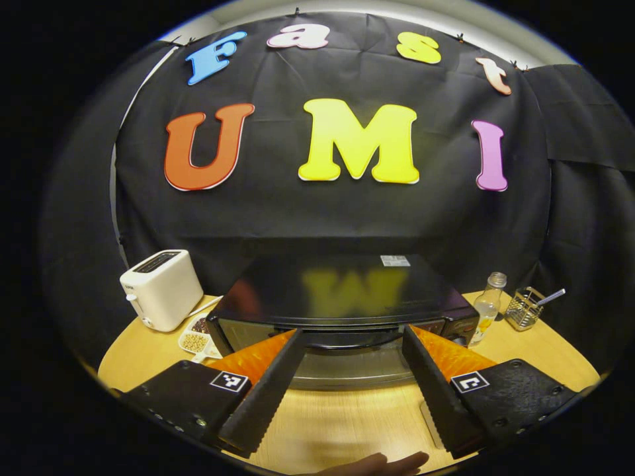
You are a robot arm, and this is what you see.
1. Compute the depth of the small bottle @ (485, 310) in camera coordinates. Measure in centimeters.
26.4 cm
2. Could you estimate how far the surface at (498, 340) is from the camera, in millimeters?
275 mm
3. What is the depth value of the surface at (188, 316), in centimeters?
42.6 cm
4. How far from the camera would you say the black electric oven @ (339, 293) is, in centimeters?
24.5 cm
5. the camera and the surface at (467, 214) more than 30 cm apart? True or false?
true
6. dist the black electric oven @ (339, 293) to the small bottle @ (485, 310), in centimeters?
27.3 cm
